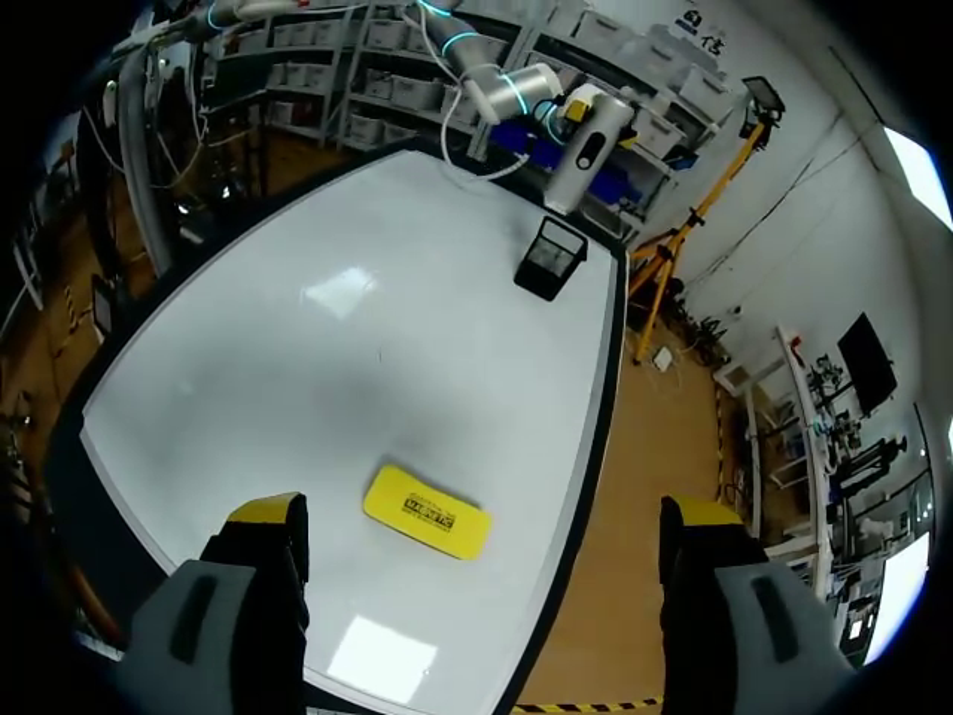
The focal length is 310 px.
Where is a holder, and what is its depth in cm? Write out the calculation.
Location: (547, 261)
Opposite edges: (529, 248), (573, 270)
Span in pixels = sqrt((573 - 529)^2 + (270 - 248)^2) = 49 px
Real span: about 7.2 cm
Distance = focal length * real span / span in pixels = 310 * 7.2 / 49 = 45.6 cm
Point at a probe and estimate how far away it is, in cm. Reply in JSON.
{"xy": [579, 149], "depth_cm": 30.7}
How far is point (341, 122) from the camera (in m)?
1.738
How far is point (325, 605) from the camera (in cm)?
18.7
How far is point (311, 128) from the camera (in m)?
1.843
